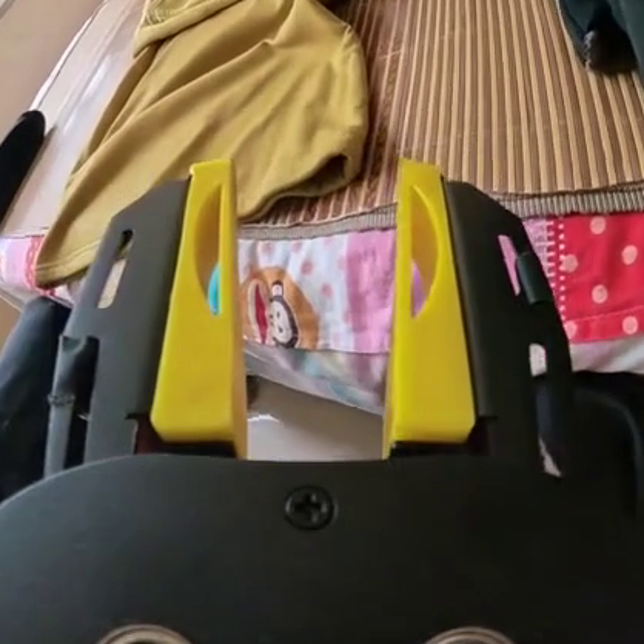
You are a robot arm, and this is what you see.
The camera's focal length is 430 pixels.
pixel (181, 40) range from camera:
599 mm
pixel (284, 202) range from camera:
375 mm
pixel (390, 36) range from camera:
351 mm
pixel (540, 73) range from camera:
255 mm
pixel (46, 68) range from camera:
1602 mm
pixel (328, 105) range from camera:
353 mm
